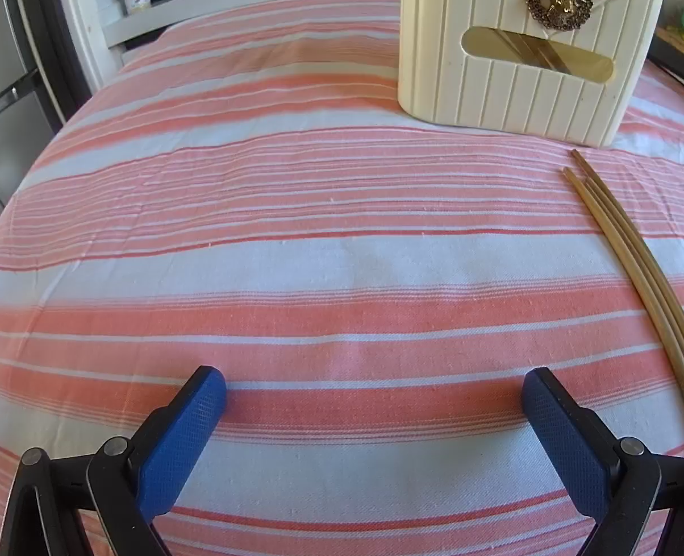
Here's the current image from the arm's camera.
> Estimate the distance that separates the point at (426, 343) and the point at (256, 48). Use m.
0.337 m
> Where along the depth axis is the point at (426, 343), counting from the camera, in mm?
116 mm
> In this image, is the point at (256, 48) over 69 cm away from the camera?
no
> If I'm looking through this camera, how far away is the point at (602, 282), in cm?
12.2 cm
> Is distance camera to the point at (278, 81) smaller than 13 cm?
no
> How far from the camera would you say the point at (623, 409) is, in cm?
9.1 cm
